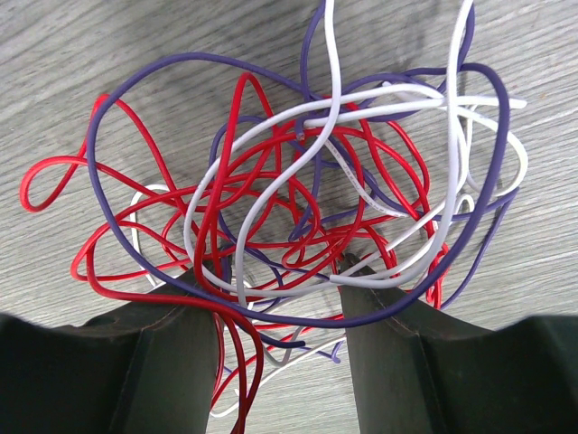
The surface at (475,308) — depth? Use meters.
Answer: 0.172 meters
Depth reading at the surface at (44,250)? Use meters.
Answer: 0.150 meters
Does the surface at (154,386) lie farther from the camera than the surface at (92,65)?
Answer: no
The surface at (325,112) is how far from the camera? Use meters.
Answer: 0.095 meters
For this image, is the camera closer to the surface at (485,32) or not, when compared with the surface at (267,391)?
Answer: yes
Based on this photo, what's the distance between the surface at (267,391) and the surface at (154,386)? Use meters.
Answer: 0.172 meters
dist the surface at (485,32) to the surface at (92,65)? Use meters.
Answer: 0.115 meters
